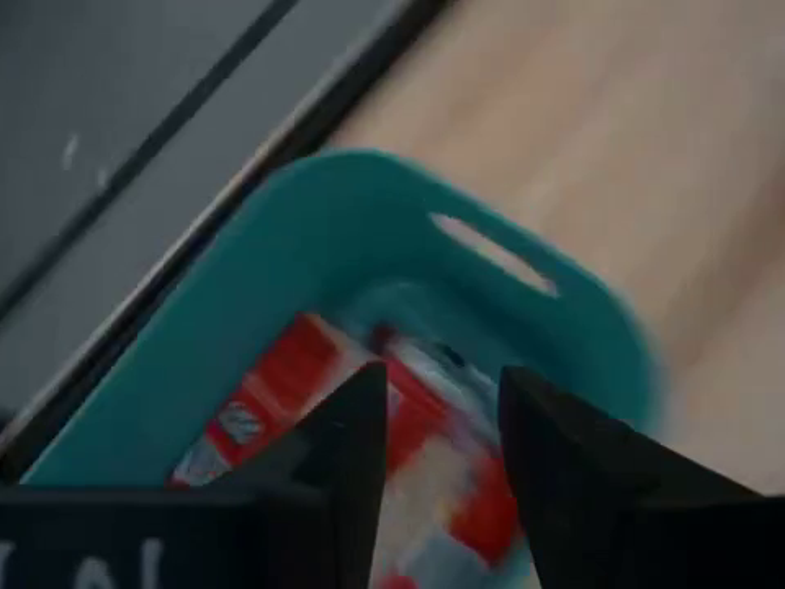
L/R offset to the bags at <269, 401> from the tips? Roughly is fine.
Left: 8 cm.
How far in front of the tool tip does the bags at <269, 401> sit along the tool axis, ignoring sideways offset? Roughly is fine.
16 cm.
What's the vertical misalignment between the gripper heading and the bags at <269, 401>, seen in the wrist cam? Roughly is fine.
Down: 10 cm.
